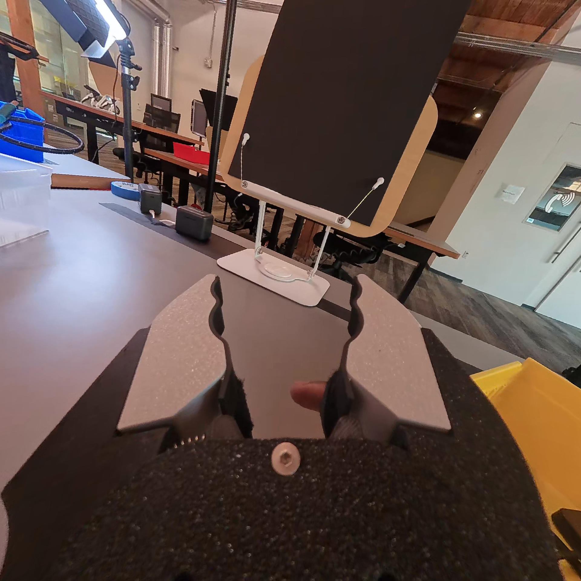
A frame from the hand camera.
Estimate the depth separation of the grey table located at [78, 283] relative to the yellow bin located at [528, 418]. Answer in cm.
about 4.4 centimetres
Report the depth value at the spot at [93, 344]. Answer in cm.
about 25.2 centimetres
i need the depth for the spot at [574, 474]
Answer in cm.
about 25.1 centimetres
